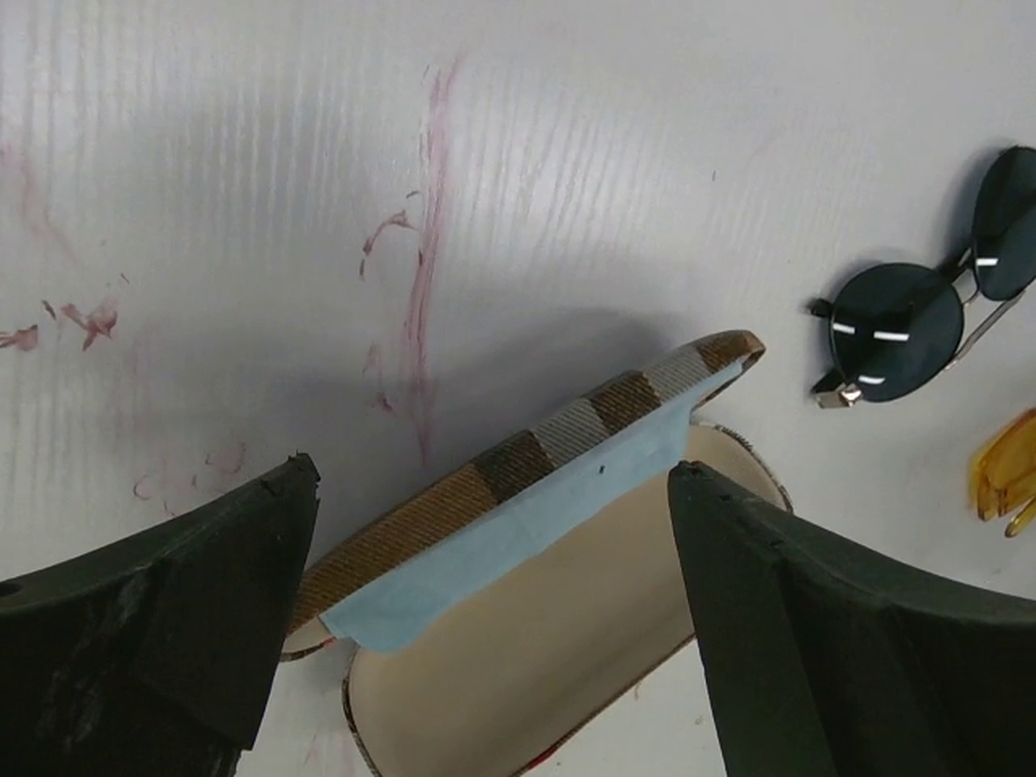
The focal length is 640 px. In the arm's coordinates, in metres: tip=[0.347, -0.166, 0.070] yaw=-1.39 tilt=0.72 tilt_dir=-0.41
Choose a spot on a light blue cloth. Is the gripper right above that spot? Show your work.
Light blue cloth: at (397, 606)
Going straight down, the gripper lands at: (490, 472)
Error right in the picture: about -0.019 m
Error up in the picture: about -0.048 m
Picture right, in the arm's axes = (cos(yaw), sin(yaw)) = (cos(-1.39), sin(-1.39)) = (0.180, -0.984)
Picture up, in the arm's axes = (-sin(yaw), cos(yaw)) = (0.984, 0.180)
Move = error right * picture right + error up * picture up = -0.019 * (0.180, -0.984) + (-0.048) * (0.984, 0.180) = (-0.051, 0.010) m
Goal = tip + move = (0.347, -0.166) + (-0.051, 0.010) = (0.296, -0.156) m
Length of the move = sqrt((-0.051)^2 + 0.010^2) = 0.052 m
Lined up (within 0.02 m)? 0.052 >= 0.02, so no
